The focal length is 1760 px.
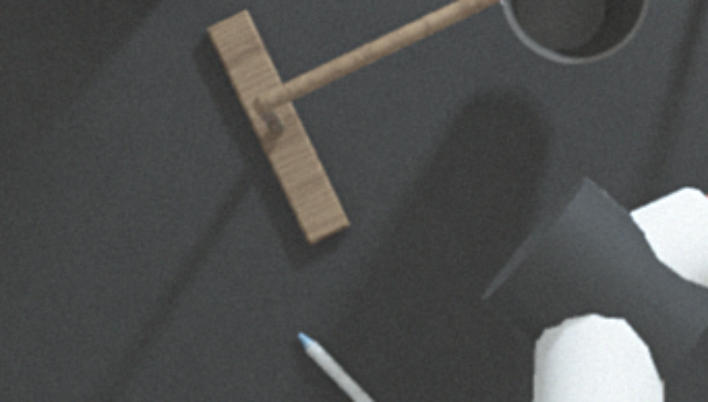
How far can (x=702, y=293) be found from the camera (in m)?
0.927

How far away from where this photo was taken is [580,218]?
917 mm

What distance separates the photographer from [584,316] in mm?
913

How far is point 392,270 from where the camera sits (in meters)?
1.185

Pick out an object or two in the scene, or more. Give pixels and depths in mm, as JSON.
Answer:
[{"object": "pen", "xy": [350, 388], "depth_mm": 1174}]

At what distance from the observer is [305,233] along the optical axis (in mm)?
1175

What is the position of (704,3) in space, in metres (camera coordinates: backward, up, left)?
(-1.188, 0.134, -0.239)

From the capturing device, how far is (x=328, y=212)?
3.852 feet

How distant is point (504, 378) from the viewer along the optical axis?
3.880ft

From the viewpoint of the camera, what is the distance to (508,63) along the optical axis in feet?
3.898
